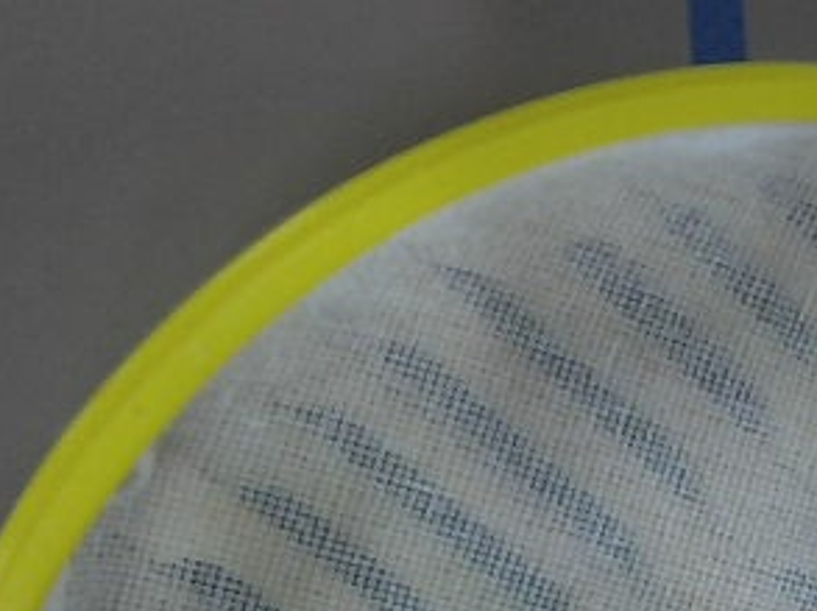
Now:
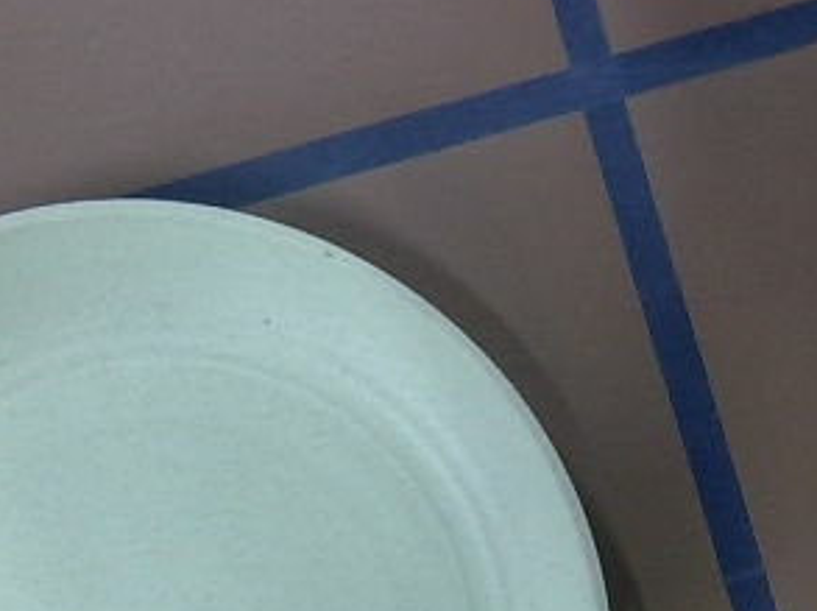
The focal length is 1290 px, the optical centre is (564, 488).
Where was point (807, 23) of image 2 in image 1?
out of view
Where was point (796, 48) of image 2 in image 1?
out of view
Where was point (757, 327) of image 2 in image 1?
out of view
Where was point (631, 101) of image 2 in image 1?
out of view
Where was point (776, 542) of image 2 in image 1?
out of view
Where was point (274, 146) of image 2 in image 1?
out of view
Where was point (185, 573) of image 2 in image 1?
out of view
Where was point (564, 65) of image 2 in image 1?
out of view
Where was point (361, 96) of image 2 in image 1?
out of view
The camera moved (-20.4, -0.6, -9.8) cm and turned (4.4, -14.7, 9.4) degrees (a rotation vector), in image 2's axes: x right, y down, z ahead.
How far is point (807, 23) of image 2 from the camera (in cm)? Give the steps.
In image 1: out of view, so can't triangulate
Depth by eye ≈ 29.5 cm
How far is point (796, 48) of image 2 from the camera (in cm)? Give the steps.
In image 1: out of view, so can't triangulate
Depth by eye ≈ 29.5 cm
